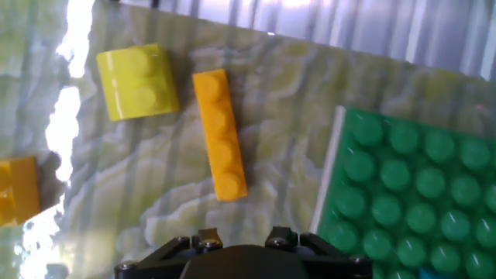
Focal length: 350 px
Question: Which of the green studded baseplate or the yellow-orange brick at (209, 80) sits with a smaller gap to the image's upper border? Format: JSON
Answer: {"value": "the yellow-orange brick"}

Question: Would shifting the yellow-orange brick at (209, 80) to the right, in the camera's view, reduce its clearance from the green studded baseplate? Format: JSON
Answer: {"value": "yes"}

Question: Tap the yellow-orange brick at (209, 80) on its side nearest the green studded baseplate. Does it scoot left or right as the camera sees it? Format: JSON
Answer: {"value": "left"}

